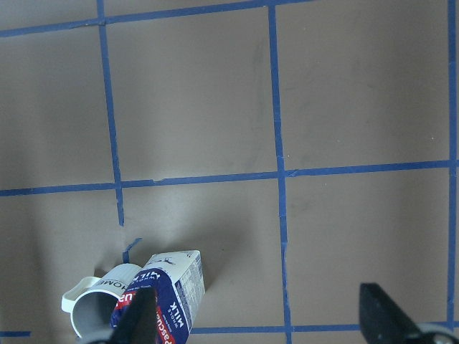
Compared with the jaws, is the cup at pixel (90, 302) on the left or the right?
Left, no doubt.
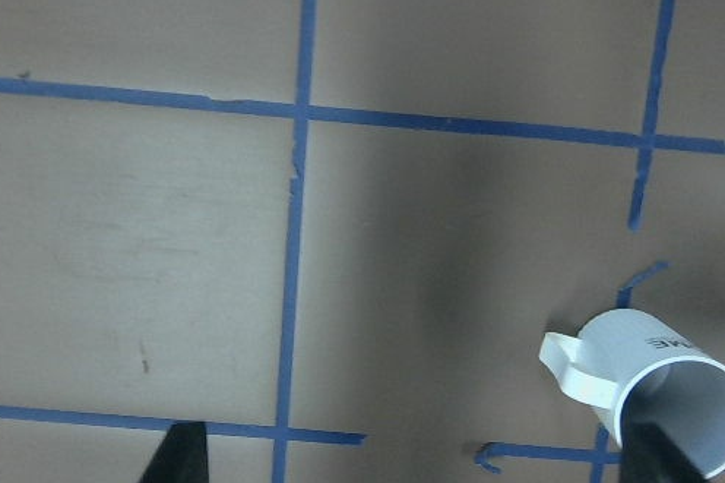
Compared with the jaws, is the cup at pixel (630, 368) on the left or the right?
Right, no doubt.
